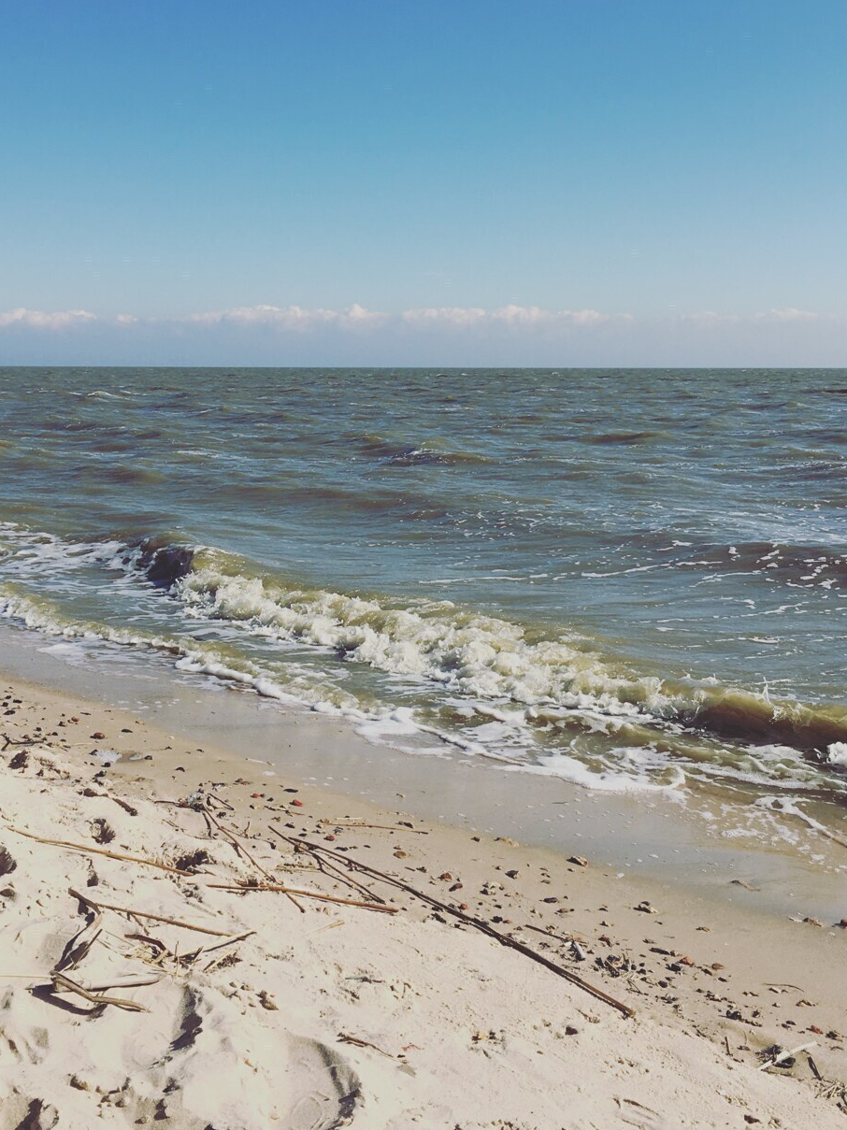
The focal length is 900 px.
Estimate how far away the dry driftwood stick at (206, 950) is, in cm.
345.5
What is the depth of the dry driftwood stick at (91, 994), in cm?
307.8
